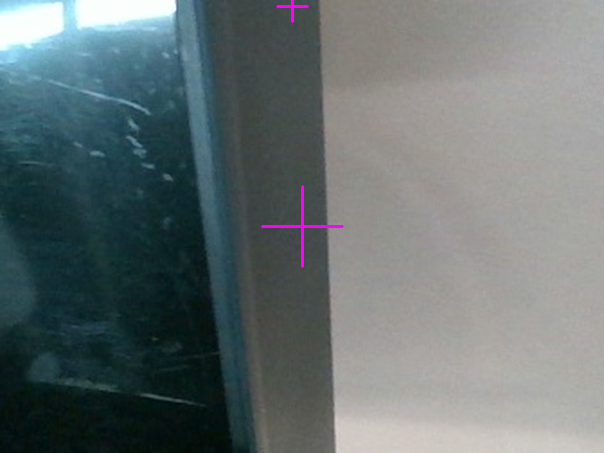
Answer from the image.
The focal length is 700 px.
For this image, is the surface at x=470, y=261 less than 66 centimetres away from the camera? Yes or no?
yes
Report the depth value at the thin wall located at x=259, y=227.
12.2 centimetres
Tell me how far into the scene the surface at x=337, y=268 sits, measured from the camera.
32.9 centimetres
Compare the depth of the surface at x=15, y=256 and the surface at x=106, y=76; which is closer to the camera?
the surface at x=106, y=76
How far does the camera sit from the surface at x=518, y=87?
27.2 centimetres
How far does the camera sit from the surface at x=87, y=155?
21.8 centimetres
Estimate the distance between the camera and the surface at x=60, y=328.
24.9 centimetres
